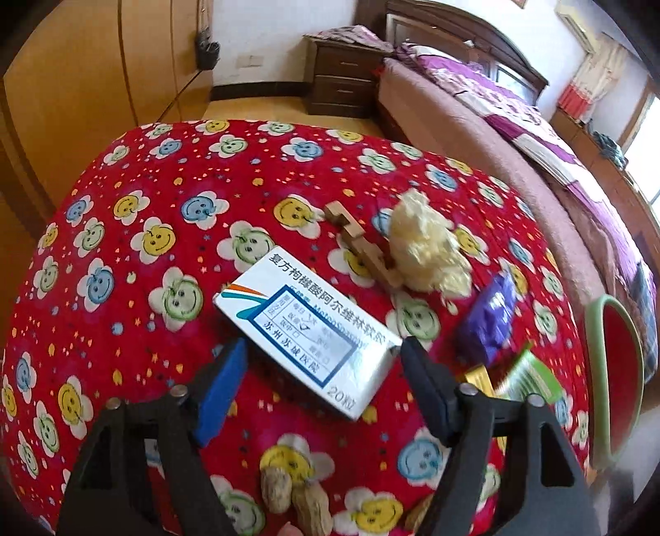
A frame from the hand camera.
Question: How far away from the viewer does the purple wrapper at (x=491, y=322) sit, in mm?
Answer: About 124 mm from the camera.

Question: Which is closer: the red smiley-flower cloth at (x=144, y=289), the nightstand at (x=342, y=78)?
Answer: The red smiley-flower cloth, it seems.

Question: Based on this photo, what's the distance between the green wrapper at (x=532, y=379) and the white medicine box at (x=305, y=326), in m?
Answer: They're about 0.165 m apart.

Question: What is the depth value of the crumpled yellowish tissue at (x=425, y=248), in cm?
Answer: 13.1 cm or so.

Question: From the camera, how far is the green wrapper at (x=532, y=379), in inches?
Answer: Looks like 4.9 in.

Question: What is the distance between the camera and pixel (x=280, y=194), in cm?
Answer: It's 18.4 cm away.

